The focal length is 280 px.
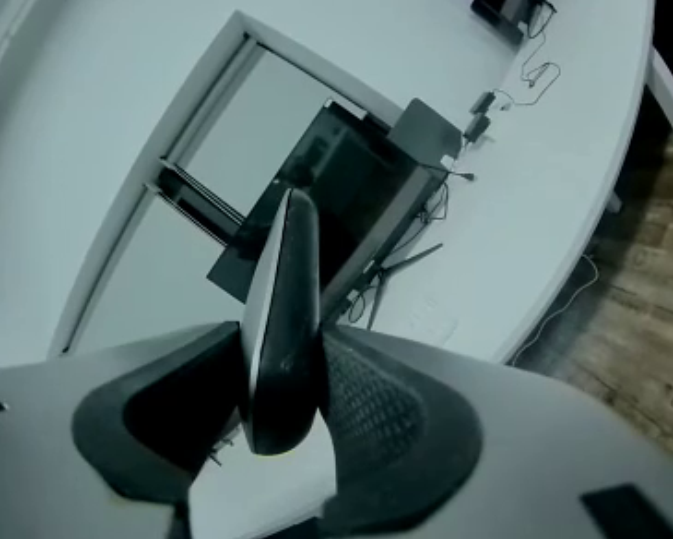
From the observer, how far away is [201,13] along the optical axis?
2.278 ft

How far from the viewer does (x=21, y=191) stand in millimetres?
826

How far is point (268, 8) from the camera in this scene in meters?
0.72

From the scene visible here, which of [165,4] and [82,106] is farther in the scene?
[82,106]

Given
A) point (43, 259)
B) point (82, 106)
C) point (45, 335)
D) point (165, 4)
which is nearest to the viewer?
point (165, 4)

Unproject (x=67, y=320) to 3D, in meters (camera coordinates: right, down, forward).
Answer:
(-1.363, 0.366, 1.094)

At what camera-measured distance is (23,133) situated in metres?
0.74

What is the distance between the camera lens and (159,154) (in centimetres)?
95.7

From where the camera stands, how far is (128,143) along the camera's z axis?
82.2 cm

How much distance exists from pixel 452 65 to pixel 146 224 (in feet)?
4.71

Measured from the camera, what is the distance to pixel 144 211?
1045 mm

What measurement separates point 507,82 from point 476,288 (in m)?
0.76

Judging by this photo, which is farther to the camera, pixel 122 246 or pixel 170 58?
pixel 122 246

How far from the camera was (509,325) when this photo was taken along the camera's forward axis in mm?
424

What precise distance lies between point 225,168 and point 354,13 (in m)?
0.82

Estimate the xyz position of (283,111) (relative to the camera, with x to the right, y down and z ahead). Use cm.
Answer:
(-20.8, -64.7, 101.2)

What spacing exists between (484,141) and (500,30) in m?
0.47
